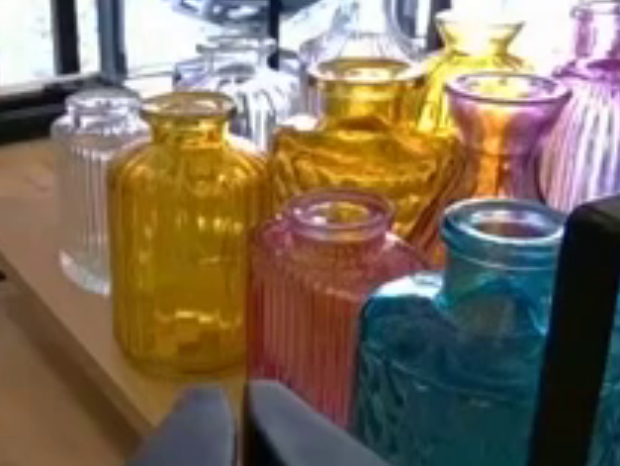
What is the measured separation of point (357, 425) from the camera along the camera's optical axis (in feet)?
0.79

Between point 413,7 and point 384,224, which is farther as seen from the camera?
point 413,7

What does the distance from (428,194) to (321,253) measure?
8.6 centimetres

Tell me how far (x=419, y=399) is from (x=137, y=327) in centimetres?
16.1

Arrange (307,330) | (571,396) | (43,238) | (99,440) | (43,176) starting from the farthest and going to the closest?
1. (43,176)
2. (43,238)
3. (99,440)
4. (307,330)
5. (571,396)

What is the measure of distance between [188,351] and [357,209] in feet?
0.29

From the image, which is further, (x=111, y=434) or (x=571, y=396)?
(x=111, y=434)

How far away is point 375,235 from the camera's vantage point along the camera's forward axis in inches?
11.66

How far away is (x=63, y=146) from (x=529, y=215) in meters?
0.24

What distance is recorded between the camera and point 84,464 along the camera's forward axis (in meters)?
0.37

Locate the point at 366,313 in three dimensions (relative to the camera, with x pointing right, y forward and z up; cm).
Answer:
(1.3, 23.5, -1.9)

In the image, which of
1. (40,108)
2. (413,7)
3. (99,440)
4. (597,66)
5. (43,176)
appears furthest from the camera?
(413,7)

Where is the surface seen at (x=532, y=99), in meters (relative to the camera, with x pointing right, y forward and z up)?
(0.070, 0.330, 0.043)

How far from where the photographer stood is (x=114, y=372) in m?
0.36

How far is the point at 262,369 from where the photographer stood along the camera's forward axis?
1.057ft

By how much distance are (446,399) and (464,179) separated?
0.14 m

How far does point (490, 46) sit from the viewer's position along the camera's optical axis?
1.328 ft

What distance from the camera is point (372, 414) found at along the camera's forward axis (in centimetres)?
23.2

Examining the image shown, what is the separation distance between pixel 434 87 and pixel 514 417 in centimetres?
22.9

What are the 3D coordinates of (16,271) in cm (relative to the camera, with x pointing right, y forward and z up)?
(-13.7, 43.6, -1.8)

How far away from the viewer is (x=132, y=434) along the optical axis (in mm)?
394

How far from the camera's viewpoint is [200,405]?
0.317ft

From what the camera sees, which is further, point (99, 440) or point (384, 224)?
point (99, 440)
